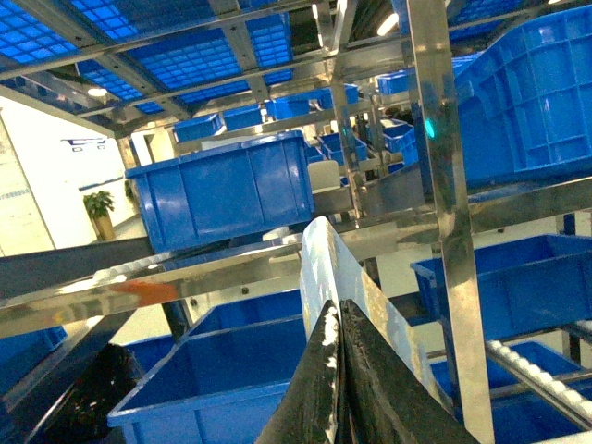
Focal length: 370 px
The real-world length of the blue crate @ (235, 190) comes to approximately 34 cm.
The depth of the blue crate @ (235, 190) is 72 cm.
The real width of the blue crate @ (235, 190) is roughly 17 cm.
